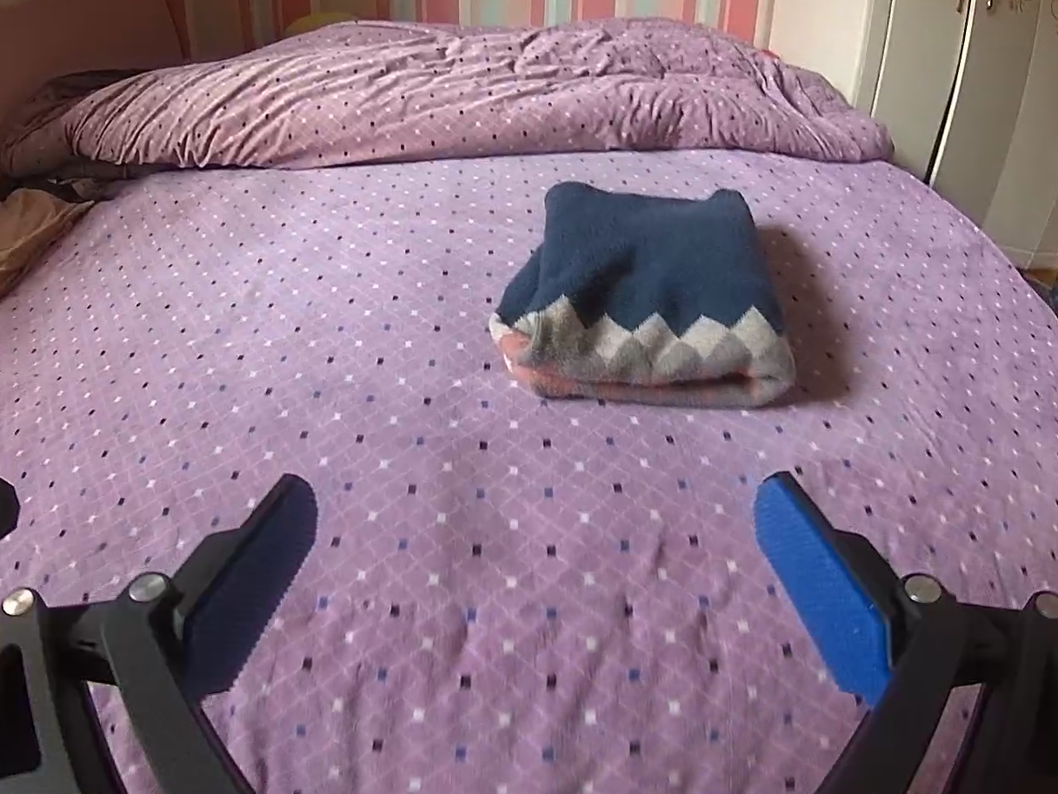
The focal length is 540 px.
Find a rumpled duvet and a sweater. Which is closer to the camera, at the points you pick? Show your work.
Rumpled duvet: at (444, 103), depth: about 87.7 cm
Sweater: at (640, 303), depth: about 47.2 cm
Comparison: 47.2 < 87.7
Closer to the camera: sweater
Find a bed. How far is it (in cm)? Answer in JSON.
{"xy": [444, 703], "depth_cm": 26.1}
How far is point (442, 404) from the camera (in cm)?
46.6
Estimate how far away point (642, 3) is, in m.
1.571
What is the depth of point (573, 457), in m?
0.419
